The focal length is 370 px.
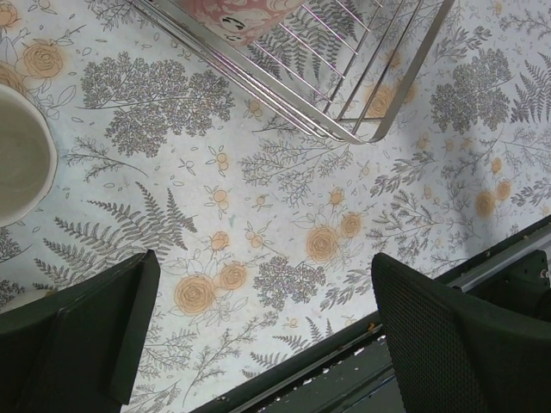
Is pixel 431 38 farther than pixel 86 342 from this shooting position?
Yes

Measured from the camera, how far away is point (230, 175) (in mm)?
362

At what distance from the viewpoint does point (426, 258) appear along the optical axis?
0.478 m

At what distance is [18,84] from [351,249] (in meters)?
0.355

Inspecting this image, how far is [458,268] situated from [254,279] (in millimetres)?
297

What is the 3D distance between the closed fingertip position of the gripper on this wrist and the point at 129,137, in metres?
0.227

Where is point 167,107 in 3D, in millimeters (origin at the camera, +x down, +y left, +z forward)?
(-90, 98, 333)

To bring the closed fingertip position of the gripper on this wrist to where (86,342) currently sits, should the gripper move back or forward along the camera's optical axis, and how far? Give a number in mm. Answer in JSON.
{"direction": "back", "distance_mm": 59}

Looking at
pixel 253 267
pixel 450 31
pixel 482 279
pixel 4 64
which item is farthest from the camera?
pixel 482 279

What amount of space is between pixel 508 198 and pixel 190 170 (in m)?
0.452

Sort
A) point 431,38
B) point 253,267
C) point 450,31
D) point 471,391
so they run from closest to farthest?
1. point 471,391
2. point 431,38
3. point 253,267
4. point 450,31

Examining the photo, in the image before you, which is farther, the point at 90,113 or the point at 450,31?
the point at 450,31

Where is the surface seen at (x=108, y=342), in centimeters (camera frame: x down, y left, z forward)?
(3.9, 4.7, 10.3)

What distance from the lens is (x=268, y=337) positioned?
39.5 centimetres

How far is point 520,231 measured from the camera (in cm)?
54.9

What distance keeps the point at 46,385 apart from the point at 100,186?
26.9 centimetres

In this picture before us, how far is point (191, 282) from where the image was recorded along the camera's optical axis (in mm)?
356

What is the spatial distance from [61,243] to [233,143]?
0.580 ft

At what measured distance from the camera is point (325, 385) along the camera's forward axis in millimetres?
429

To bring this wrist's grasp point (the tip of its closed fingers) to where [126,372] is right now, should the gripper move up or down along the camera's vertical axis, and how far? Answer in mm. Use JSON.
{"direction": "down", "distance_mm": 33}

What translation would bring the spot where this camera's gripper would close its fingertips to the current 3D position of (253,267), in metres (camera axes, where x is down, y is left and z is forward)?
(0.042, 0.017, 0.232)

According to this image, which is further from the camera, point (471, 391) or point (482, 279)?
point (482, 279)

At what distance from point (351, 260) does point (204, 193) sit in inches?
7.46

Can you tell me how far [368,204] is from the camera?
43.3 centimetres

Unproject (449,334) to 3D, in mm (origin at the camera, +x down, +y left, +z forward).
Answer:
(29, -40, 85)

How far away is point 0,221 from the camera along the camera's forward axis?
0.641 ft

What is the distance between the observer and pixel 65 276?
31.1cm
